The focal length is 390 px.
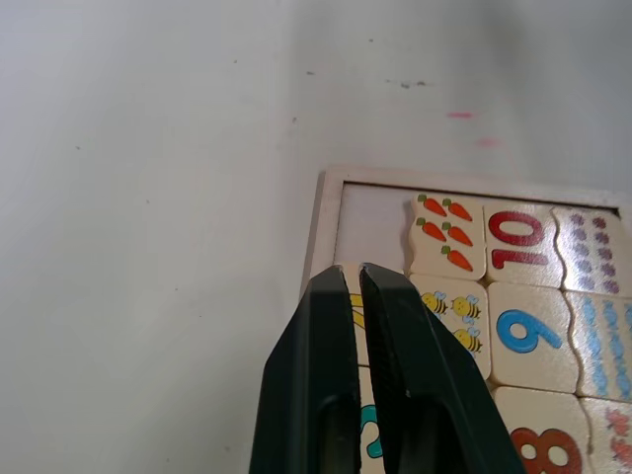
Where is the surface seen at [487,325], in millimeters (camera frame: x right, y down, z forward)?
(59, 30, 132)

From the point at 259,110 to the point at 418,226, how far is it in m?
0.096

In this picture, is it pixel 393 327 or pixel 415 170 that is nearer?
pixel 393 327

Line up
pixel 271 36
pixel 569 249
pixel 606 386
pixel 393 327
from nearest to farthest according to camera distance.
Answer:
pixel 393 327 < pixel 606 386 < pixel 569 249 < pixel 271 36

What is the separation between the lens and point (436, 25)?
21.6cm

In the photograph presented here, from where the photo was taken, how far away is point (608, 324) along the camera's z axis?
0.434 ft

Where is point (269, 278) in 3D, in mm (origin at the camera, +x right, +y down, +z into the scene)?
(-18, 16, 147)

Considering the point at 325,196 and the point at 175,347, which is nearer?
the point at 175,347

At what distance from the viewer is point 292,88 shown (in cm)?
19.5

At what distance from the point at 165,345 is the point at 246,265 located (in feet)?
0.132

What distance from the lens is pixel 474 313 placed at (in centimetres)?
13.4

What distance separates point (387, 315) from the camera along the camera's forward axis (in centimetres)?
7.4

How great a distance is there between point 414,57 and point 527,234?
0.372ft

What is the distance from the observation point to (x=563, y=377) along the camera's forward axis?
12.4 cm

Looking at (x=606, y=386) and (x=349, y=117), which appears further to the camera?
(x=349, y=117)

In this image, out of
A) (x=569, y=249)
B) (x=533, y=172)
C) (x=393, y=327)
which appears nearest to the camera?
(x=393, y=327)

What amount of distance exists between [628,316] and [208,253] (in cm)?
15.4

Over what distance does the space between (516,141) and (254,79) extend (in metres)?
0.131

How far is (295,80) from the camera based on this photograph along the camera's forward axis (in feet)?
0.650

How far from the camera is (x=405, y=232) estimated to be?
0.500 feet

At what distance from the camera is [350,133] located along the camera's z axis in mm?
181

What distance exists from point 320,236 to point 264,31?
136 millimetres

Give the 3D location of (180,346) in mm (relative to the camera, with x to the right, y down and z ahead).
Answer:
(-48, 38, 136)
